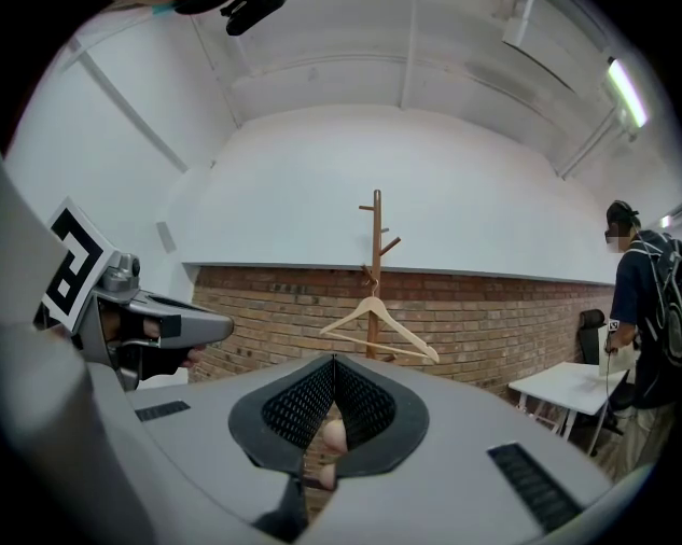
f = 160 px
> Straight-line distance, the surface at [446, 236] to the surface at [474, 178]? No need to be exact.
0.59 metres
> Which is the more faraway one, the surface at [446, 236] or the surface at [338, 148]?
The surface at [338, 148]
> The surface at [391, 235] from the surface at [403, 257], distance? No need to be exact.
0.13 metres
> If I'm looking through this camera, how far away is the surface at [474, 178]? No need to be exact.
0.83 metres
> The surface at [414, 185] and the surface at [287, 155]: distance? No need to be exact.
0.93 metres
